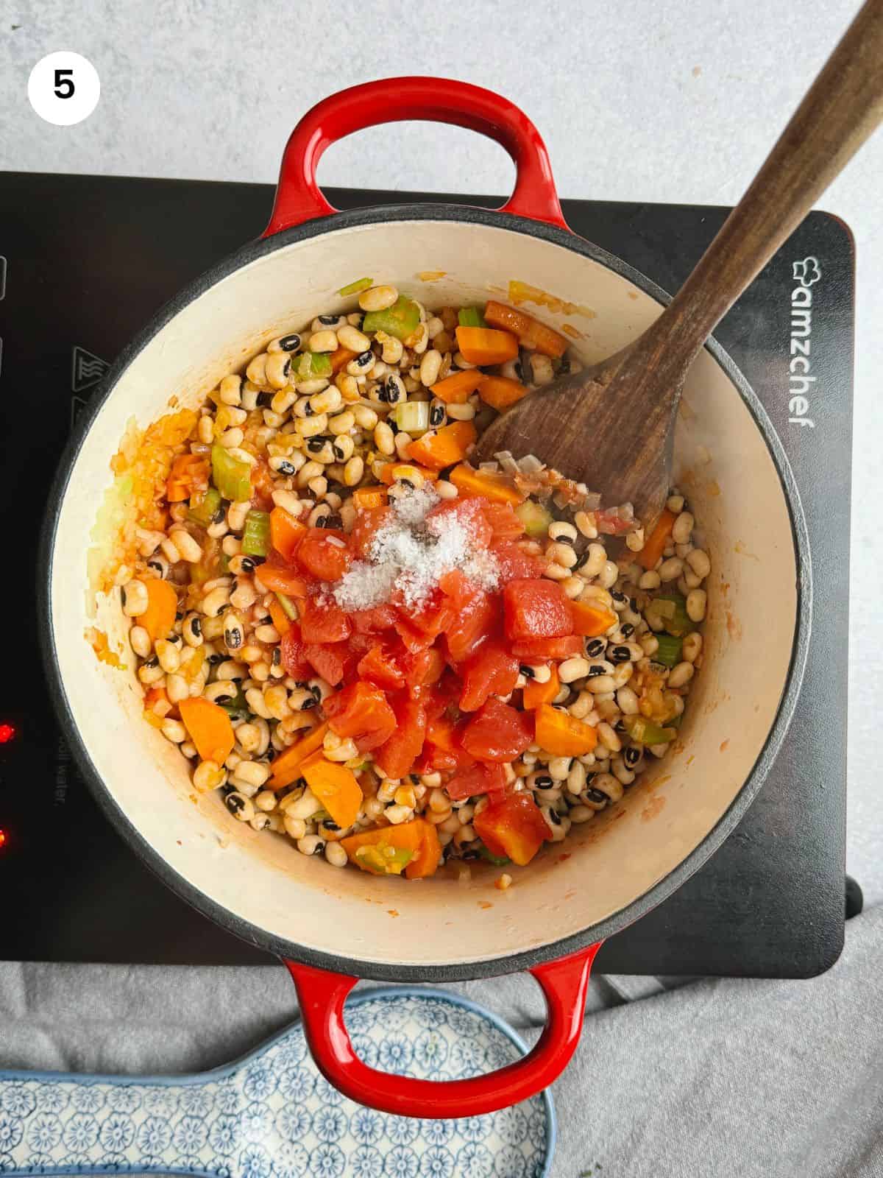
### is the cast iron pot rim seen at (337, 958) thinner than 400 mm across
Yes.

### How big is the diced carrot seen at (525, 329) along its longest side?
29 mm.

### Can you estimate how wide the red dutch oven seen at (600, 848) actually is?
226 mm.

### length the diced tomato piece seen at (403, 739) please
25 mm.

